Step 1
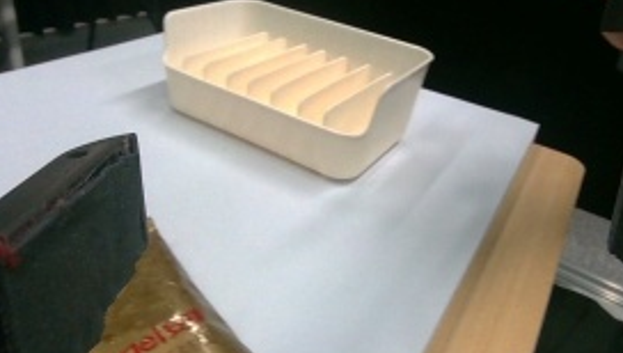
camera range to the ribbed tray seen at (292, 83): 0.429 m
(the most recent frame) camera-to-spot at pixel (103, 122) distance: 0.465 m
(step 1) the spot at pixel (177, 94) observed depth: 0.475 m
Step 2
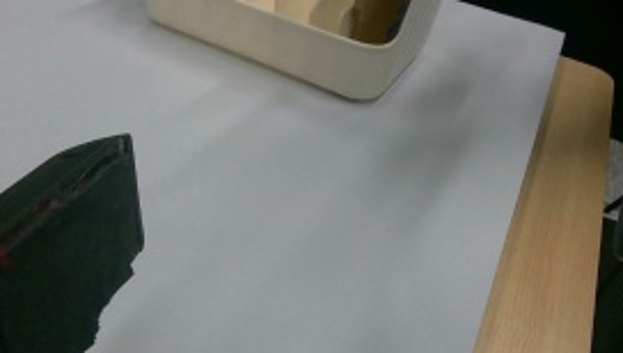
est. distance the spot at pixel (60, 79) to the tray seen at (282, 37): 0.153 m
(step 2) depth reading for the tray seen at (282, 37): 0.345 m
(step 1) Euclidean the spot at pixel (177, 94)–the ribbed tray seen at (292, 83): 0.120 m
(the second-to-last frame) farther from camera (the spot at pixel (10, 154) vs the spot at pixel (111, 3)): the spot at pixel (111, 3)
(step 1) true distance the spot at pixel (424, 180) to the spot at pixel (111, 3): 2.587 m
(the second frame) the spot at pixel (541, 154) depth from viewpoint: 0.369 m
